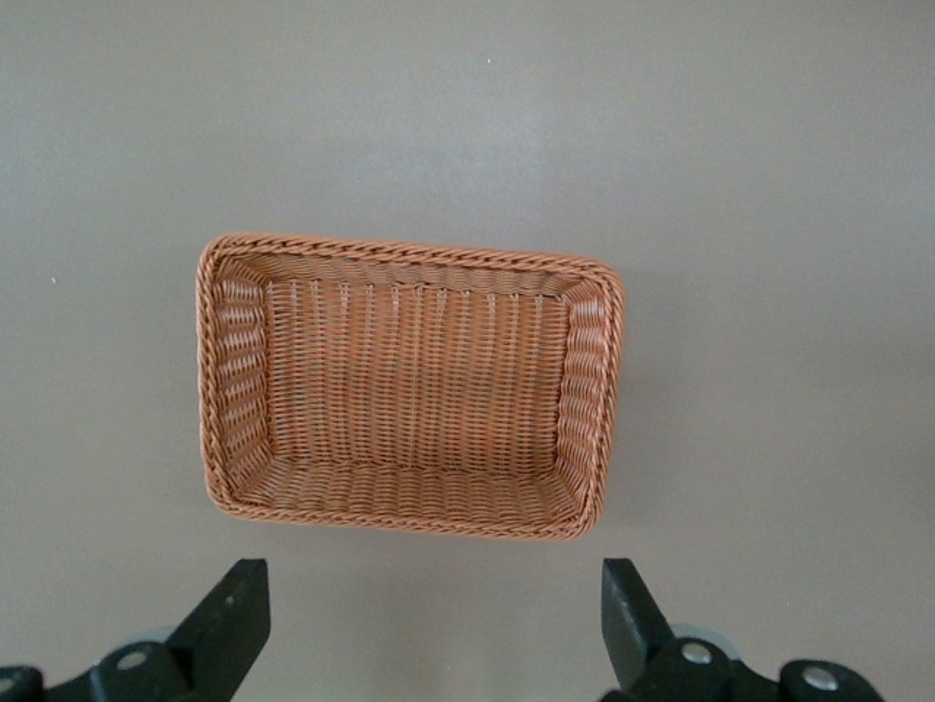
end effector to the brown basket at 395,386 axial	35.8 cm
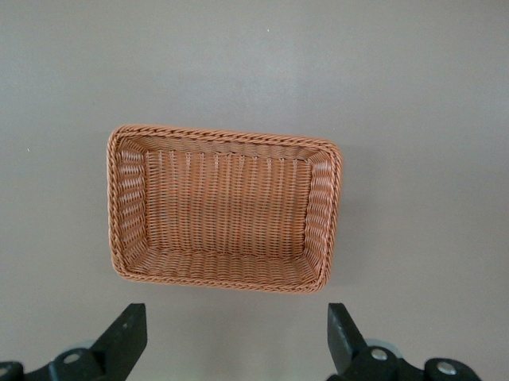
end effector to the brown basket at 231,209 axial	35.4 cm
